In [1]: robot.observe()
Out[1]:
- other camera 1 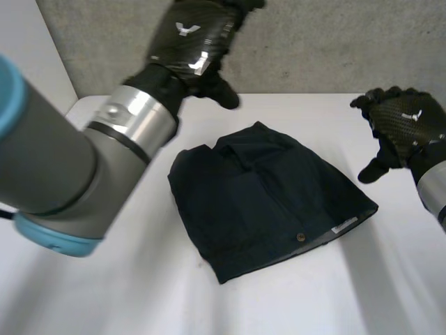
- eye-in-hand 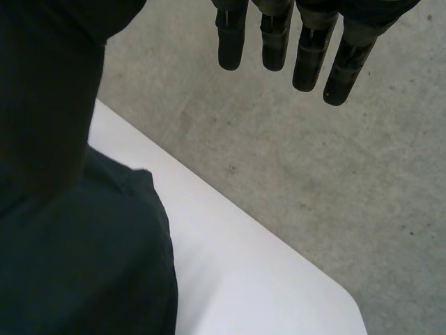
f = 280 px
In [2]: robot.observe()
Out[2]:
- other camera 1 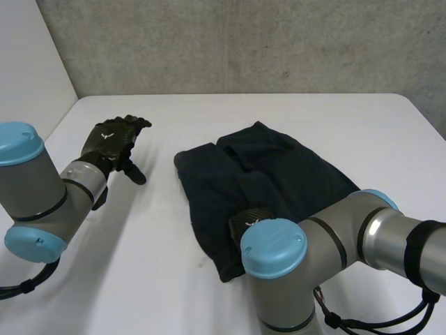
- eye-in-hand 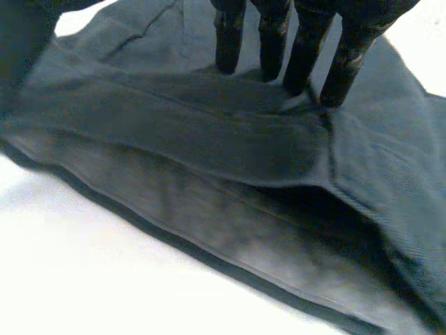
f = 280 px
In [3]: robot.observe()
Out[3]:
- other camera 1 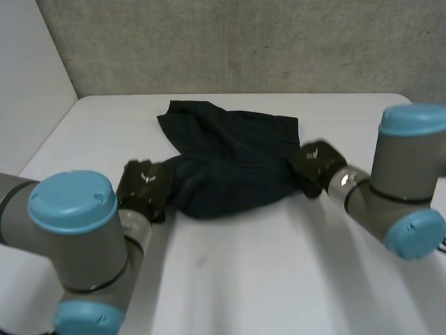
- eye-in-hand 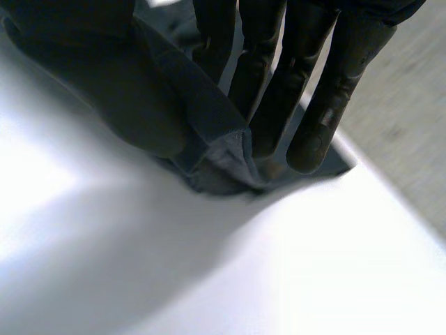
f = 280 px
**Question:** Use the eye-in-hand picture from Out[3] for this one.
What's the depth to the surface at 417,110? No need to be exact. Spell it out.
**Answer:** Fifty-one centimetres

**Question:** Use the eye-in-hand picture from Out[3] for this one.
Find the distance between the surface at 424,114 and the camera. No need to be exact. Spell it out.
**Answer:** Fifty centimetres

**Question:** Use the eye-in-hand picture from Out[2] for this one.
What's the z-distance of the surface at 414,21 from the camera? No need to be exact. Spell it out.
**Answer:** Fifty-six centimetres

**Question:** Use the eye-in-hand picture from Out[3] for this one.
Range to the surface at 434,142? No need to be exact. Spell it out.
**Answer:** Fifty centimetres

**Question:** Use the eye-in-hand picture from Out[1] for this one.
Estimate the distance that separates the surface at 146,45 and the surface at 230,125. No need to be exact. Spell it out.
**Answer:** Thirty-three centimetres

